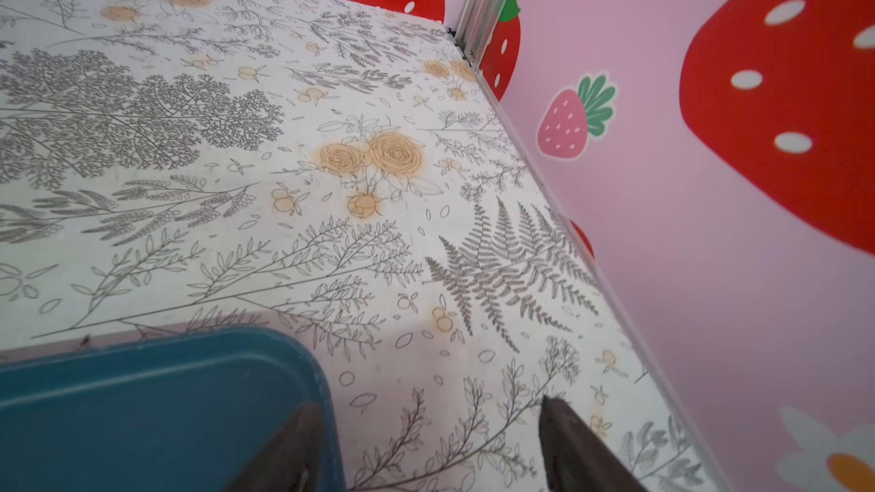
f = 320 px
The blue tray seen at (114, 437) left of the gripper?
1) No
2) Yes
2) Yes

